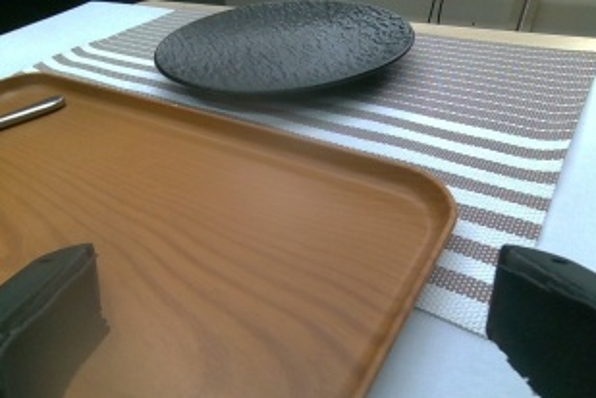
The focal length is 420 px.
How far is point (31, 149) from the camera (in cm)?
28.0
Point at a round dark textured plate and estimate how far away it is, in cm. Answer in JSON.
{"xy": [280, 47], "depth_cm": 35.7}
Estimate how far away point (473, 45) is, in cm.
34.7
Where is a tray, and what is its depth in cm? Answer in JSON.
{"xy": [267, 236], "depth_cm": 19.6}
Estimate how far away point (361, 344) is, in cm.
15.0
